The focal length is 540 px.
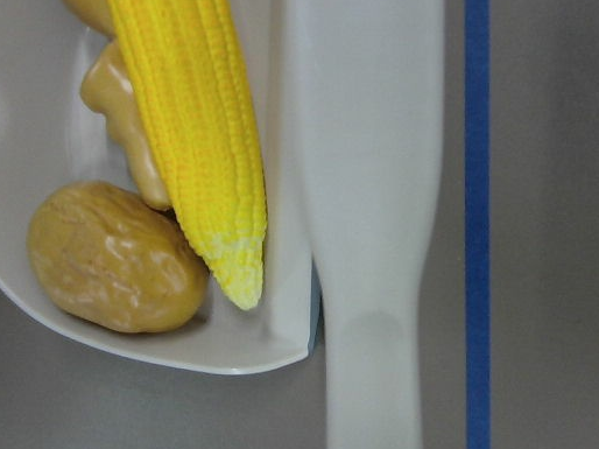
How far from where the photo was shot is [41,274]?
25.8 cm

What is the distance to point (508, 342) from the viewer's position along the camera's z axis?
0.727 feet

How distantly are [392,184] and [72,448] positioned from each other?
306 millimetres

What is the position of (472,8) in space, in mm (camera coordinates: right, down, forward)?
(72, -90, 219)

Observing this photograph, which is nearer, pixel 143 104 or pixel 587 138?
pixel 587 138

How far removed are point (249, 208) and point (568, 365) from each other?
147 mm

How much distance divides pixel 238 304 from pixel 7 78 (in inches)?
6.39

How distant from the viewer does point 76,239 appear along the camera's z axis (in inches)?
9.70

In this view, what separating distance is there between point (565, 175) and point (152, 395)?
0.241 meters

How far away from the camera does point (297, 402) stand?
0.875 ft

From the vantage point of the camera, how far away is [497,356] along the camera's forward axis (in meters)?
0.224

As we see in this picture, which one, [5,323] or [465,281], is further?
[5,323]

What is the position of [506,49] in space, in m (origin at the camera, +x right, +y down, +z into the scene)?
(0.084, -0.071, 0.214)

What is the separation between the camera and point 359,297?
0.119 m

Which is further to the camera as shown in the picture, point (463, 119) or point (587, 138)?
point (463, 119)

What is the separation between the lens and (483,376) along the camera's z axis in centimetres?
22.7

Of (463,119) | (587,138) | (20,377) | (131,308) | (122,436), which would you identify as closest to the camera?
(587,138)

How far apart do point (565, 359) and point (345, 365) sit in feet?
0.443

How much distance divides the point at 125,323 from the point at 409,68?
186 mm

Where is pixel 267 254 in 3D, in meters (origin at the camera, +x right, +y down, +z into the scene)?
(-0.015, 0.015, 0.263)

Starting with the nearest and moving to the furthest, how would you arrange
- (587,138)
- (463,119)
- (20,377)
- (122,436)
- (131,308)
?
1. (587,138)
2. (463,119)
3. (131,308)
4. (122,436)
5. (20,377)

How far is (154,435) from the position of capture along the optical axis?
12.12 inches

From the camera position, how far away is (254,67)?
261 millimetres
